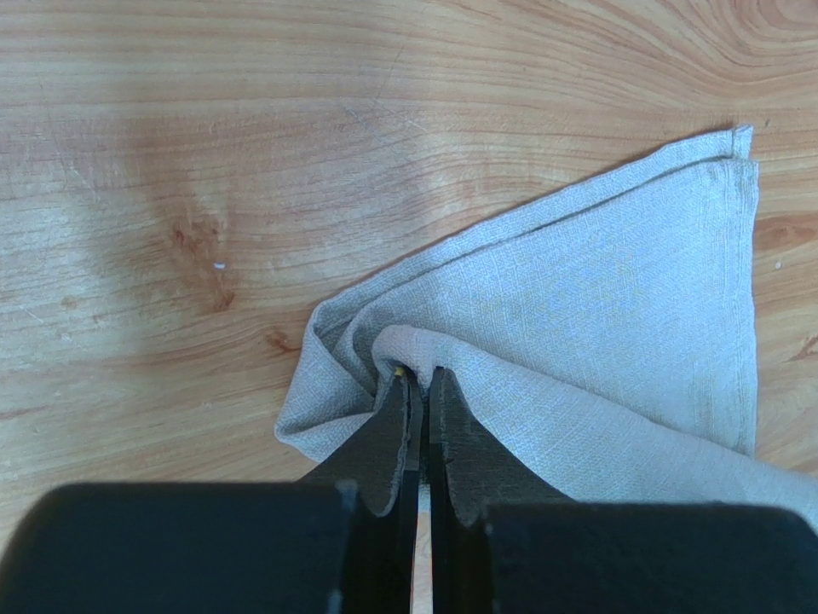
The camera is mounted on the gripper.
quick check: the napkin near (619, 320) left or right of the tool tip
right
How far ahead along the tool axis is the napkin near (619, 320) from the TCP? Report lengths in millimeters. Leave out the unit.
50
